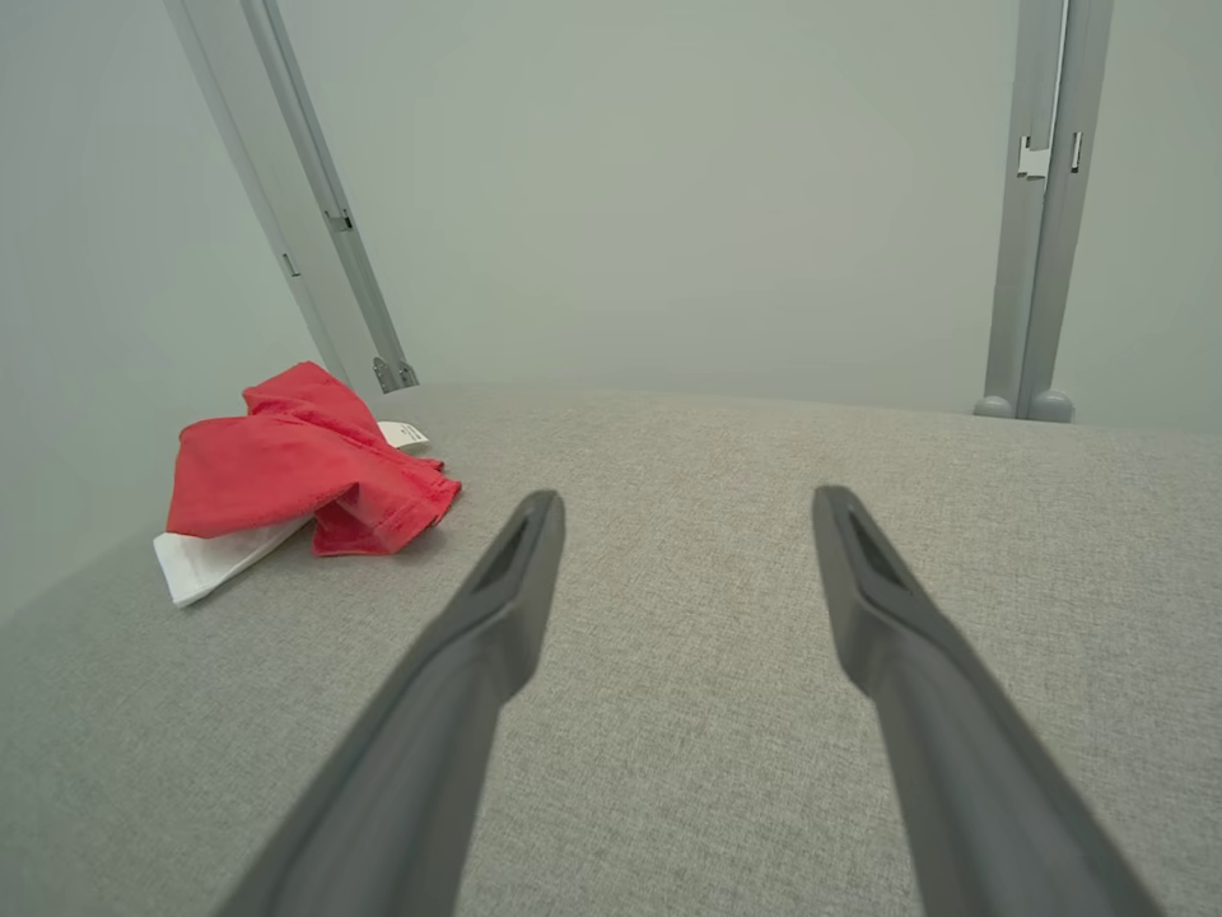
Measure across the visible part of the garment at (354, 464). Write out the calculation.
Real span ≈ 17.2 cm
Edges: (181, 439), (451, 479)
Span in the image = √((451 - 181)² + (479 - 439)²) = 273 px
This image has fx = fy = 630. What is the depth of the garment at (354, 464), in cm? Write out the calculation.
Distance from the camera = focal length × real span / span in the image = 630 × 17.2 / 273 = 39.7 cm
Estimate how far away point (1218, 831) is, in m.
0.175
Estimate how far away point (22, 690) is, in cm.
33.5
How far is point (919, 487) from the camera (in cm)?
34.2
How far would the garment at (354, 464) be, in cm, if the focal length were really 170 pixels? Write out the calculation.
Distance from the camera = focal length × real span / span in the image = 170 × 17.2 / 273 = 10.7 cm
